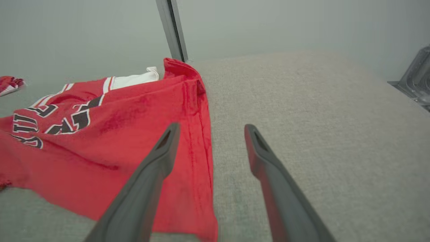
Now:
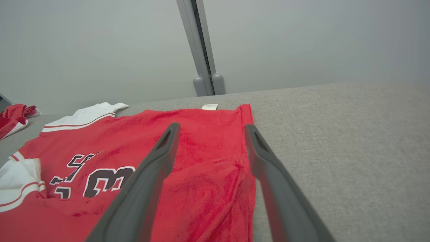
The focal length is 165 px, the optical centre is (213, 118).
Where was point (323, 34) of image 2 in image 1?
[270, 27]
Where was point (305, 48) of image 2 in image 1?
[258, 38]
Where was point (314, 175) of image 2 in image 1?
[239, 85]
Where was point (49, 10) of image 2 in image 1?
out of view
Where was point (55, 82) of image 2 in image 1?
[38, 68]
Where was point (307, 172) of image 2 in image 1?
[235, 84]
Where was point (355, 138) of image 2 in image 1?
[270, 70]
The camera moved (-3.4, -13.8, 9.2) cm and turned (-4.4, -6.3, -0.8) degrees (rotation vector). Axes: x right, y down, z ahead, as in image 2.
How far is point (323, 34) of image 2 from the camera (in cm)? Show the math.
Same point in image 1: (270, 27)
Lens distortion: small
With the camera's turn undone = (270, 27) rotated by (4.4, 6.3, 0.8) degrees = (296, 6)
Parallax in y = 6 − 34 = -28 px
Pixels from centre = 6 − 118 = -112 px
Depth = (focal length × move down − pixels from centre × move ahead) ÷ parallax = (165 × (-13.8) − (-112) × 9.2) ÷ (-28) = (-2277 − (-1030.4)) ÷ (-28) = -1246.6 ÷ (-28) = 44.5 cm
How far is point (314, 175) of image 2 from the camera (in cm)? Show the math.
Same point in image 1: (239, 85)
Lens distortion: small
With the camera's turn undone = (239, 85) rotated by (4.4, 6.3, 0.8) degrees = (259, 71)
Parallax in y = 71 − 175 = -104 px
Pixels from centre = 71 − 118 = -47 px
Depth = (focal length × move down − pixels from centre × move ahead) ÷ parallax = (165 × (-13.8) − (-47) × 9.2) ÷ (-104) = (-2277 − (-432.4)) ÷ (-104) = -1844.6 ÷ (-104) = 17.7 cm
